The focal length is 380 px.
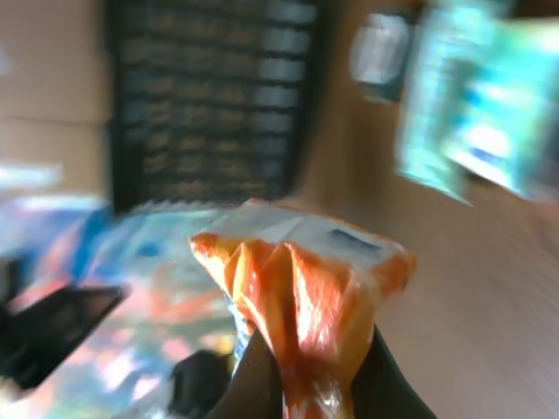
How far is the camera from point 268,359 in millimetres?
69

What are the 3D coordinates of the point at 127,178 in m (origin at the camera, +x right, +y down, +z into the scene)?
(-0.196, -0.040, 0.503)

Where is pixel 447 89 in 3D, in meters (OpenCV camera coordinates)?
(0.094, -0.067, 0.205)

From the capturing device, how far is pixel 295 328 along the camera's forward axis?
7.4cm

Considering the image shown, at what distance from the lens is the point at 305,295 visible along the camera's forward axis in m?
0.074

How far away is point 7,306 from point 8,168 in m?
0.592

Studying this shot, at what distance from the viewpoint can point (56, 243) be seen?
98.2cm

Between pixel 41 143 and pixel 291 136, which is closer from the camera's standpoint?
pixel 291 136

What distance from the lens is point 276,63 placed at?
0.478 meters

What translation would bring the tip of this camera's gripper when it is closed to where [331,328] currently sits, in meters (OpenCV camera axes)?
(0.004, -0.013, -0.026)

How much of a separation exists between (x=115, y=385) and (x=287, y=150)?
115.1 cm

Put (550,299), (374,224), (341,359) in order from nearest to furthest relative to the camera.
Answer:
1. (341,359)
2. (550,299)
3. (374,224)

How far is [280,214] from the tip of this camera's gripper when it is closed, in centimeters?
3.4

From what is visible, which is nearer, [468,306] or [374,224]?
[468,306]

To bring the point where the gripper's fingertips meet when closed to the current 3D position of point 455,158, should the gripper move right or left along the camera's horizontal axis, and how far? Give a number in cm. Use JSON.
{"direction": "right", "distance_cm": 9.3}

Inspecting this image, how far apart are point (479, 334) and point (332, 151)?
0.298 metres

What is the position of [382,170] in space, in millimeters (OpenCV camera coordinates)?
(95, -36, 343)

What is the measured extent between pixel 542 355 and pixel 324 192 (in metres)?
0.337

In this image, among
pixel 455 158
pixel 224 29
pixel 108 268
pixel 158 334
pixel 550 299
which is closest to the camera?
pixel 550 299

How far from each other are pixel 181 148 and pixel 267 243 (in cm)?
44.9

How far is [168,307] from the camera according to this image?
116.2 cm

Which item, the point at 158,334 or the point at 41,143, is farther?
the point at 158,334

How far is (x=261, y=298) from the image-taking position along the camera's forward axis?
0.255ft

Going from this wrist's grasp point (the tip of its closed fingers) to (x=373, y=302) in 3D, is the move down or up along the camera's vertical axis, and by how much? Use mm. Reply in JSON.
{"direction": "up", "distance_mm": 17}

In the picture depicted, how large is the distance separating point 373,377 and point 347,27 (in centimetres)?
45.9

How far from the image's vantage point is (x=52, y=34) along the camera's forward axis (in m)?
0.753

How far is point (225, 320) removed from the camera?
1.234m
